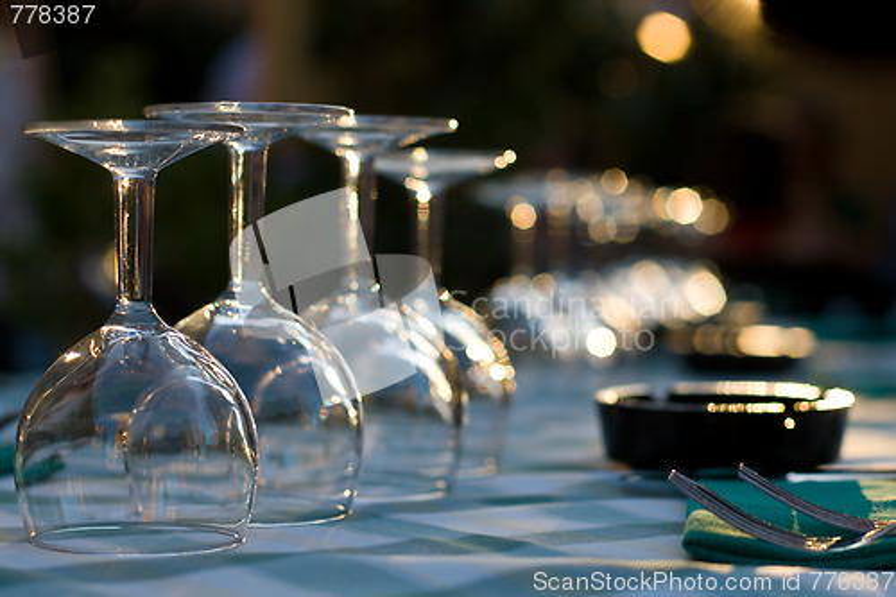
Operator: Does the wine glass seen at (137, 393) fall at a range of less than 63 inches from the camera? Yes or no?
Robot: Yes.
Operator: Which one is less deep in the scene, point (495, 431) or point (43, 441)?
Robot: Point (43, 441).
Operator: Nearer to camera: the black ashtray seen at (724, 425), or point (70, 406)?
Robot: Point (70, 406).
Operator: please estimate depth for point (620, 415)
Robot: 45.3 inches.
Operator: Not the pixel distance, the real one: how far is point (495, 431) from the black ashtray seen at (724, 425)?
Robot: 6.0 inches.
